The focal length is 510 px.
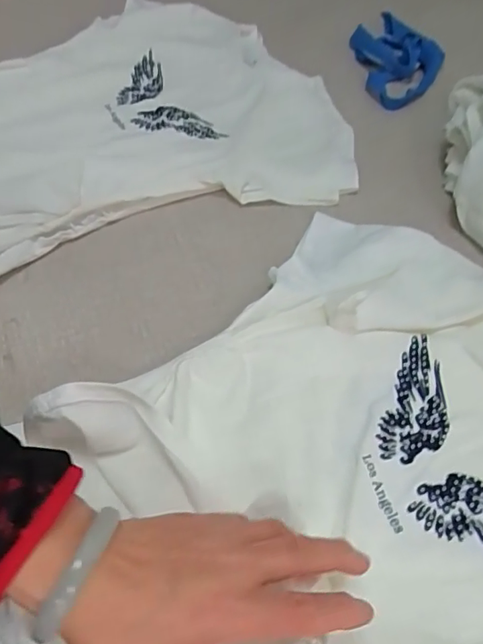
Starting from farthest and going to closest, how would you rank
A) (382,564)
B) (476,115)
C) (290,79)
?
1. (290,79)
2. (476,115)
3. (382,564)

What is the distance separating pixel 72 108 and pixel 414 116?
421mm

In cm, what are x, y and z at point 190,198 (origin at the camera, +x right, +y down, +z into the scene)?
(-5.5, -13.1, 55.0)

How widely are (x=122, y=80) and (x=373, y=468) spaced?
570mm

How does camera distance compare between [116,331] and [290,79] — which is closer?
[116,331]

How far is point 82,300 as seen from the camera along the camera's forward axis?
0.471 m

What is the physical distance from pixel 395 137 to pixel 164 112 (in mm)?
281

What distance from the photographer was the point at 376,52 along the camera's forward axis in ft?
2.357

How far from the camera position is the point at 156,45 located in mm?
723

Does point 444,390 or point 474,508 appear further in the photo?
point 444,390

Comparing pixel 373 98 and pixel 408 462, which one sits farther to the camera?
pixel 373 98

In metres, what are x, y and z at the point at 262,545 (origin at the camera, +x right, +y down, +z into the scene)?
(0.011, 0.119, 0.272)

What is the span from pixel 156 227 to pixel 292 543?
1.148 ft

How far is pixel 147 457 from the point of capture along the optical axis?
0.372 metres

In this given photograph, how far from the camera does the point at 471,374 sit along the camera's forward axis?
0.429m

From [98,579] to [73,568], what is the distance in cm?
1.4

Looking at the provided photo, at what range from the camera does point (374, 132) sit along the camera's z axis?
626 millimetres

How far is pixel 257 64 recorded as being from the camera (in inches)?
26.35

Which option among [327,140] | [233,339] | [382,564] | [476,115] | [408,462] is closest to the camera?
[382,564]

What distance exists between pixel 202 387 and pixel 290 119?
374 millimetres

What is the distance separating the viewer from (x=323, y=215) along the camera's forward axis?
1.763 ft

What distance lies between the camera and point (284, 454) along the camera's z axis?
38.5cm

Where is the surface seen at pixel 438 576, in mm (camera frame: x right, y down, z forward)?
(132, 171, 343)
